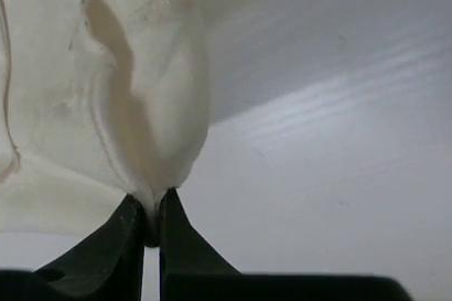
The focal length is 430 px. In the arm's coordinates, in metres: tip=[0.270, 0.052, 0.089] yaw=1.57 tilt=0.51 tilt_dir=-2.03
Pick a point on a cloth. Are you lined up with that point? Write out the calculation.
Cloth: pixel (15, 85)
Spot straight below the gripper: (232, 91)
Error right in the picture ≈ -0.126 m
Error up in the picture ≈ -0.023 m
Picture right, in the arm's axes = (cos(yaw), sin(yaw)) = (cos(1.57), sin(1.57)) = (0.001, 1.000)
Picture up, in the arm's axes = (-sin(yaw), cos(yaw)) = (-1.000, 0.001)
Move = error right * picture right + error up * picture up = -0.126 * (0.001, 1.000) + (-0.023) * (-1.000, 0.001) = (0.023, -0.126) m
Goal = tip + move = (0.270, 0.052) + (0.023, -0.126) = (0.293, -0.074) m
Distance to move = sqrt(0.023^2 + (-0.126)^2) = 0.128 m
Lined up (within 0.02 m)? 0.128 >= 0.02, so no
